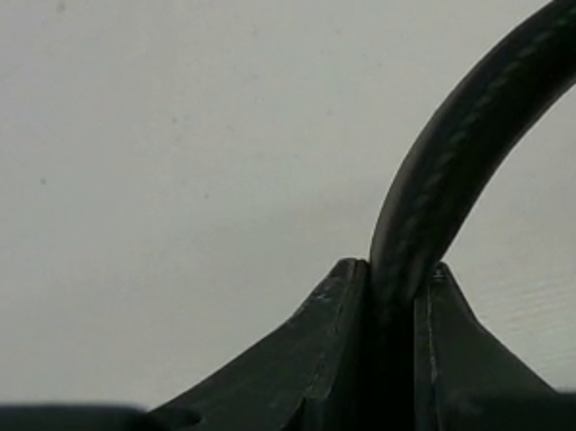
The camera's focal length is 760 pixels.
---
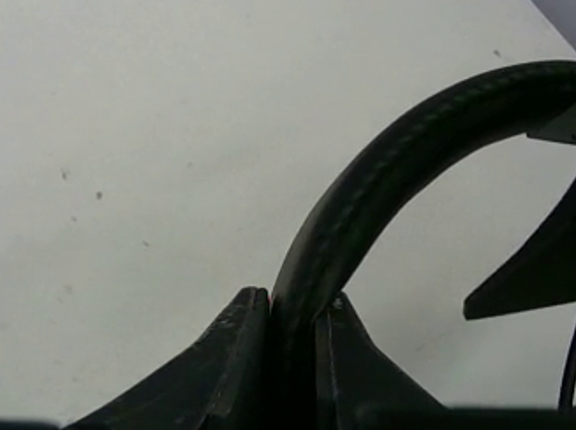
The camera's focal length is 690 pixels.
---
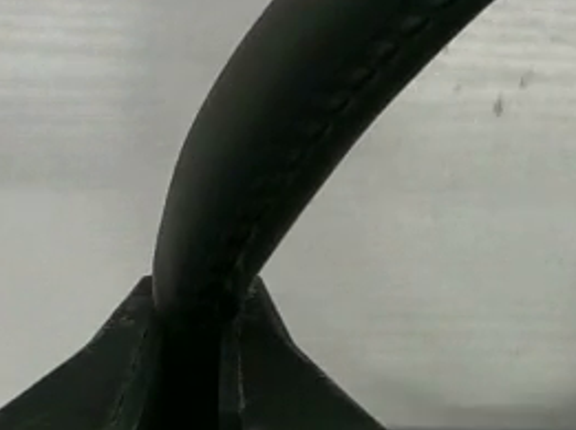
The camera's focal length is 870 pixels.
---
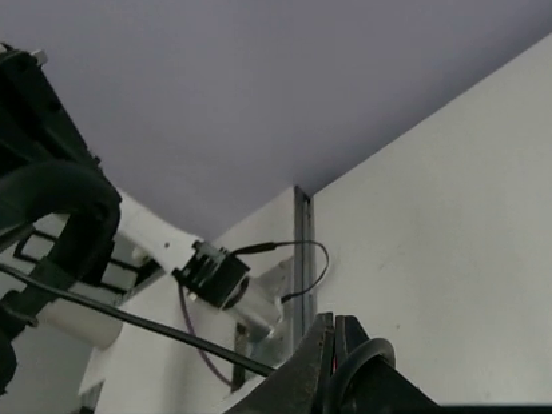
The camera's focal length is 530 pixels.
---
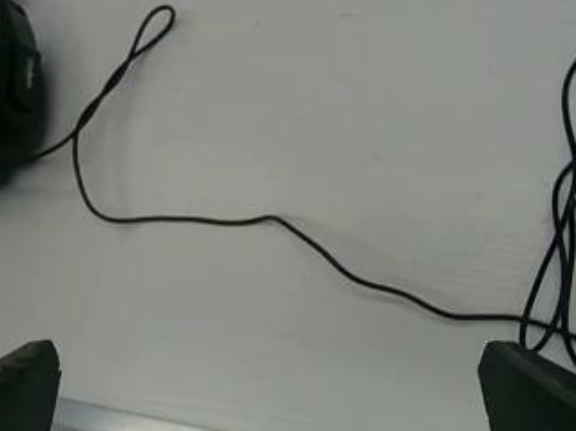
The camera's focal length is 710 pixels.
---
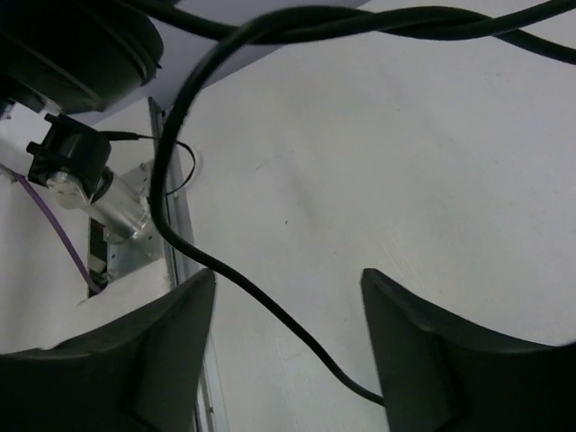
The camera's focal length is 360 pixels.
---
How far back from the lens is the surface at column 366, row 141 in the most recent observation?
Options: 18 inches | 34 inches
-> 18 inches
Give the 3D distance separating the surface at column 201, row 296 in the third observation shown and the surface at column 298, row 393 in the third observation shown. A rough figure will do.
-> 1 inch.
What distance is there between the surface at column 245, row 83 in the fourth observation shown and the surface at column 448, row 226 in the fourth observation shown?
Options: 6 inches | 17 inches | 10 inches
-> 17 inches
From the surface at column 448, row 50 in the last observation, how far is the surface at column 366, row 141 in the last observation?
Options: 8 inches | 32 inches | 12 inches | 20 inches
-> 8 inches
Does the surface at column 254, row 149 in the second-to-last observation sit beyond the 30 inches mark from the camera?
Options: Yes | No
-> No
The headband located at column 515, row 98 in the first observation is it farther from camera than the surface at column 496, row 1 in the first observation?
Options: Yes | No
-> No
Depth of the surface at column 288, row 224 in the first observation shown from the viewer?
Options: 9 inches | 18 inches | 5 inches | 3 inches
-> 18 inches
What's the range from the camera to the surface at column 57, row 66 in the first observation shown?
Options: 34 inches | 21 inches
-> 21 inches
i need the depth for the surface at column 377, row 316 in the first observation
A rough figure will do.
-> 5 inches.
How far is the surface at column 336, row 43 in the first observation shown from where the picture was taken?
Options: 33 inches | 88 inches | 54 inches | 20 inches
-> 20 inches
